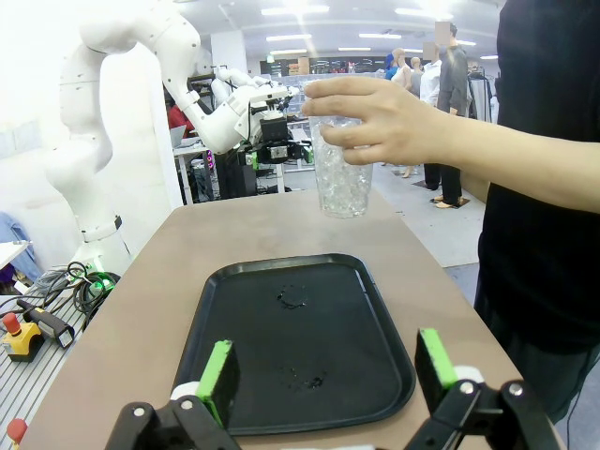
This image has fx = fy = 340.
Range to the spot at (263, 35), in cm? Return JSON.
=> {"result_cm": 514.7}
What's the z-distance of the spot at (374, 203) from the camera, in cm? Return JSON.
=> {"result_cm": 83.2}
The spot at (461, 204) — depth, in cm? Return JSON.
=> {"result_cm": 306.7}
What's the depth of the spot at (157, 202) in this frame, in cm? Return JSON.
=> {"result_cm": 189.2}
how far is the spot at (157, 202) from the spot at (356, 433) in real life
In cm, please. Return JSON.
=> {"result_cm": 187.2}
Which is farther out, the spot at (522, 34) or the spot at (8, 328)? Return JSON.
=> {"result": "spot at (8, 328)"}
If I'm looking through this camera, how far away is the spot at (356, 433), in cm? Return JSON.
=> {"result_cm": 27.1}
